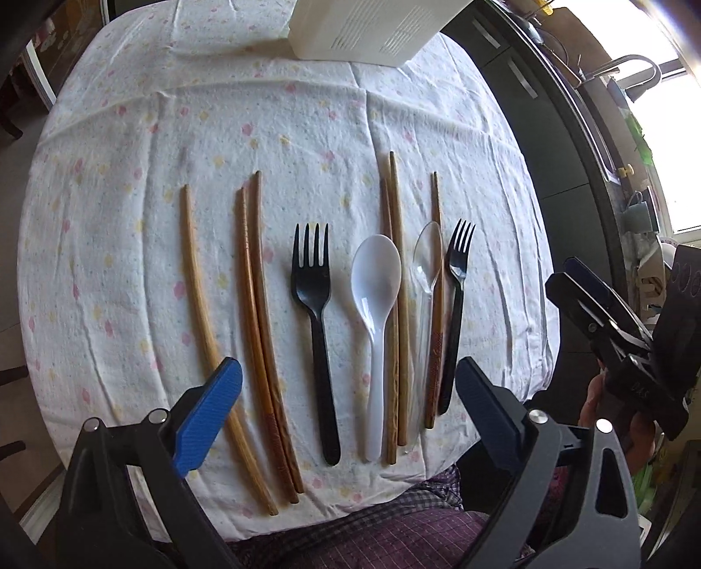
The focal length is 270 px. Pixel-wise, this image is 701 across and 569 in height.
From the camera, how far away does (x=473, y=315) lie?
233 millimetres

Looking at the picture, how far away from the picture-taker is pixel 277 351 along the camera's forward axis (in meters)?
0.165

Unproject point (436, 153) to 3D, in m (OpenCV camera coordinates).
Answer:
(0.089, -0.134, 0.237)

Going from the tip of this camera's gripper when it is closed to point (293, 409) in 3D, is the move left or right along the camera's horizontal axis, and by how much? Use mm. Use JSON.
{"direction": "left", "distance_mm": 36}

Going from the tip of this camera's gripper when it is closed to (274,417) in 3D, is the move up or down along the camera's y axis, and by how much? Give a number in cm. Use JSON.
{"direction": "down", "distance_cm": 5.0}

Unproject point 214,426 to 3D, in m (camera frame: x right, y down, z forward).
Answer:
(-0.050, 0.052, 0.082)

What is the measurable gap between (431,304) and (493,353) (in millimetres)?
103

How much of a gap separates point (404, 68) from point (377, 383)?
1.114 feet

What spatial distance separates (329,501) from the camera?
16.2 centimetres

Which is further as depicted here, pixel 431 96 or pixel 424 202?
pixel 431 96

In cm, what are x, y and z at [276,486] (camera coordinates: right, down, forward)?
(-5.1, 14.3, 15.0)

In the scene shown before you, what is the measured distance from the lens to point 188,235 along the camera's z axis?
0.147 meters

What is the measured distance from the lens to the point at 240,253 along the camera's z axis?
161mm

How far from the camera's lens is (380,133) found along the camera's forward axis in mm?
210

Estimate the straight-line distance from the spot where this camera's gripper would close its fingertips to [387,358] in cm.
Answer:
7.1

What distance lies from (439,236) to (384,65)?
0.211 meters

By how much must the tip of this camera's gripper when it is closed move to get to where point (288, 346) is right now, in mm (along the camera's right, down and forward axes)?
(-38, 3, 37)

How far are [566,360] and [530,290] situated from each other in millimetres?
526

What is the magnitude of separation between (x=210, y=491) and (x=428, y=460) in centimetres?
18.5

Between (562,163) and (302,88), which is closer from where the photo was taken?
(302,88)

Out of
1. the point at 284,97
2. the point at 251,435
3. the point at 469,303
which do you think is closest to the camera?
the point at 251,435

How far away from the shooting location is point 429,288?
21.1 centimetres

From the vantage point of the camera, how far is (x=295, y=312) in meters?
0.172

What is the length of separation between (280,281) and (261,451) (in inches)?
4.59

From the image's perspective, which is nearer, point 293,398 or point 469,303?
point 293,398

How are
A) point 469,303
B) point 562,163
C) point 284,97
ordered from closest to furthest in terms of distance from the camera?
1. point 284,97
2. point 469,303
3. point 562,163

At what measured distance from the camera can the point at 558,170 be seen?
0.446 meters
